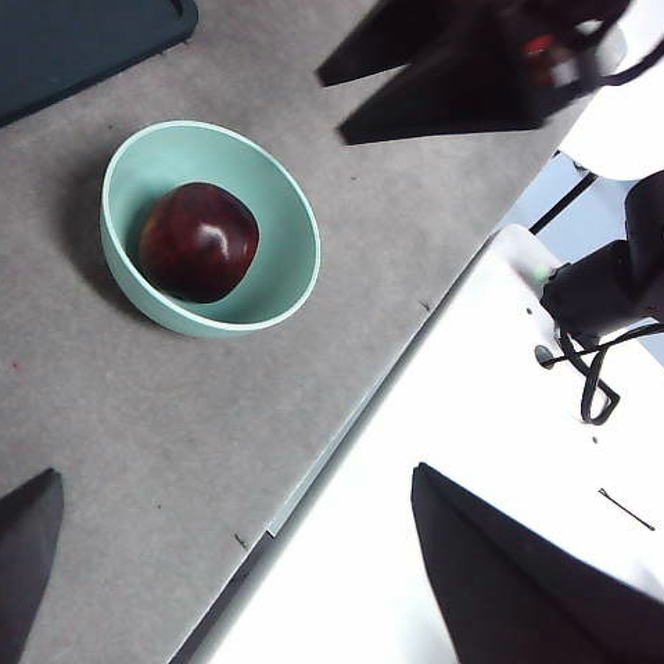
<question>Closer to the jaws, the pale green bowl at column 171, row 154 or is it the apple at column 198, row 240?</question>
<answer>The apple</answer>
